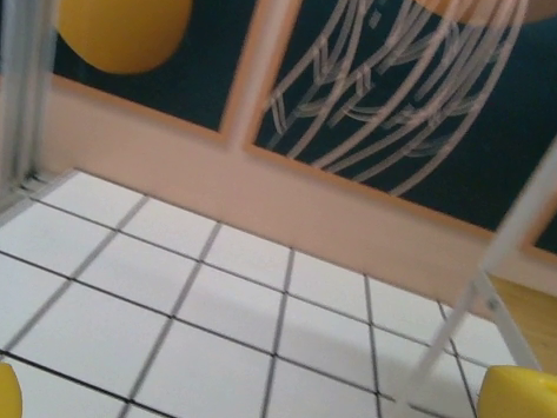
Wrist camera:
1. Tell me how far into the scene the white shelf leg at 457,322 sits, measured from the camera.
approx. 0.353 metres
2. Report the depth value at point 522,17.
approx. 0.476 metres
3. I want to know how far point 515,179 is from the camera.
approx. 0.542 metres
